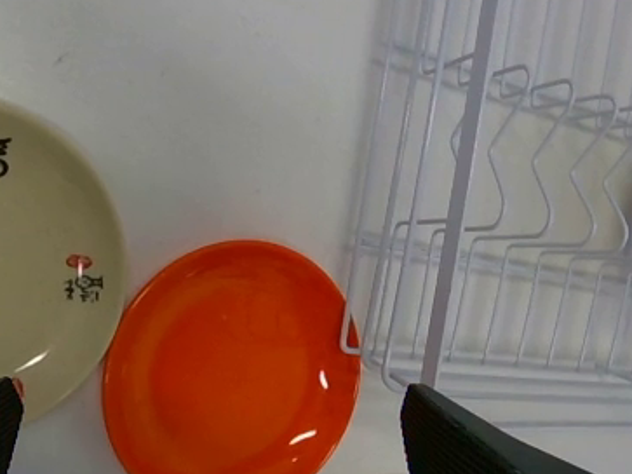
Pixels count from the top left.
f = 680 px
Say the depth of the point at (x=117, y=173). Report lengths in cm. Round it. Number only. 33
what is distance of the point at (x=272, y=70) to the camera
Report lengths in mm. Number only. 368
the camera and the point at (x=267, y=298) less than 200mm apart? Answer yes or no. No.
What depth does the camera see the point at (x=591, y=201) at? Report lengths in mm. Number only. 498
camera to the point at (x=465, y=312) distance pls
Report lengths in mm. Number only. 447
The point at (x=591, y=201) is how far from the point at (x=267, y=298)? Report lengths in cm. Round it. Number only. 26
